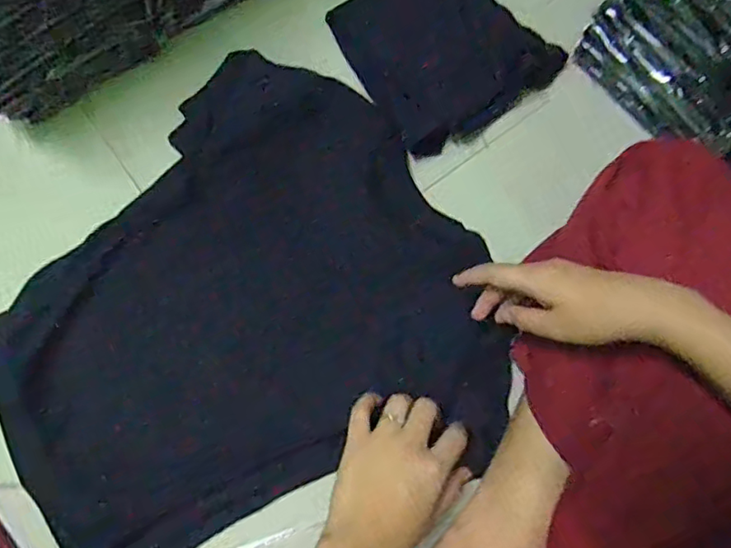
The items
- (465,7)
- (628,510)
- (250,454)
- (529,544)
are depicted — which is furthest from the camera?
(465,7)

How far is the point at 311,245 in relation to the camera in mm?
565

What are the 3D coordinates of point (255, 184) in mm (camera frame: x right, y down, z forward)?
(-107, -89, 568)

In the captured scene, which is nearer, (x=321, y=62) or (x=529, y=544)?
(x=529, y=544)

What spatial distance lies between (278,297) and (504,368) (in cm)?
22.3

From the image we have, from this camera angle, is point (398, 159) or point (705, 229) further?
point (398, 159)

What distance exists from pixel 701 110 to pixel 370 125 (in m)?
0.300

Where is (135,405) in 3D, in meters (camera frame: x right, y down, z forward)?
(-0.204, 0.116, 0.525)

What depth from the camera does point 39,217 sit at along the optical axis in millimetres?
656

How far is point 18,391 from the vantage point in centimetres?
49.8

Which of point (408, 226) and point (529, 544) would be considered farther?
point (408, 226)

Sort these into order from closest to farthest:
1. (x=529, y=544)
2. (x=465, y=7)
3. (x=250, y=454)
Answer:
(x=529, y=544) → (x=250, y=454) → (x=465, y=7)

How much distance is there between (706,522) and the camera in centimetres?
37.1

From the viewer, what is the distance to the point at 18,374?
500mm

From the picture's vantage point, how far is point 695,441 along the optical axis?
383 millimetres

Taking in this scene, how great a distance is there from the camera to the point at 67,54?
20.98 inches

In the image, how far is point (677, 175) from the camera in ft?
1.329

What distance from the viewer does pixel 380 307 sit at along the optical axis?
552 millimetres

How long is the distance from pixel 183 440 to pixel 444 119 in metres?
0.392

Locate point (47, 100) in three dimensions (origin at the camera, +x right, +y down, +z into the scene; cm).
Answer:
(-30.4, -16.7, 55.4)

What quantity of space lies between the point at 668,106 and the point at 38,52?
0.581 meters

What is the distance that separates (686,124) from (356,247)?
333 mm

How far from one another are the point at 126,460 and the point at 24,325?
0.484 feet
